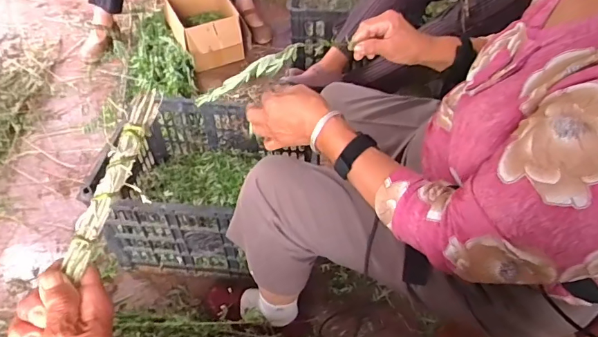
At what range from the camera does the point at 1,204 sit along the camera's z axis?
4.382ft

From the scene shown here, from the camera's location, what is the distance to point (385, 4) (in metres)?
1.54

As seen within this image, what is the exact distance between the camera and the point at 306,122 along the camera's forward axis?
0.59m

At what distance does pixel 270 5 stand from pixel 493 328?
1.99 metres

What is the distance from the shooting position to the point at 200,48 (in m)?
1.71

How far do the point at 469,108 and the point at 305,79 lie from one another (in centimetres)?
95.0

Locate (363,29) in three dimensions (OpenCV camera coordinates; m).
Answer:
(0.102, -0.221, 0.707)

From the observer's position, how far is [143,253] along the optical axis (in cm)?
111.7

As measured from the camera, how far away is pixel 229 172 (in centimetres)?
119.0

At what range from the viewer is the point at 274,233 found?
0.70 m

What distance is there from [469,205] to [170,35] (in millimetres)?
1703

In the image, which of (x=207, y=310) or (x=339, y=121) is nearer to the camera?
(x=339, y=121)

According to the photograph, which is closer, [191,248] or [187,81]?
[191,248]

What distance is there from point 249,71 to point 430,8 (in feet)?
6.21

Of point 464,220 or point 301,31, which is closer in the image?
point 464,220

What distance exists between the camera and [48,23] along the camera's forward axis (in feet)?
7.19

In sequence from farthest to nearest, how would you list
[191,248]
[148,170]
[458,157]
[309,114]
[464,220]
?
[148,170] > [191,248] > [309,114] > [458,157] > [464,220]

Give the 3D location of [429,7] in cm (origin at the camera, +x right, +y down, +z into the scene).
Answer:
(66.9, -82.3, 227.4)

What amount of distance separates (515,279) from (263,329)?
0.66 metres

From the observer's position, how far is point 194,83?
173.0cm

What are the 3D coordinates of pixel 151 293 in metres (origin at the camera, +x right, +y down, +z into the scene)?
(-0.368, 0.313, 1.109)

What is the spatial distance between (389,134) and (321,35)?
0.99 metres

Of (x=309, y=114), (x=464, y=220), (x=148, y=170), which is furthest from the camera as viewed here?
(x=148, y=170)
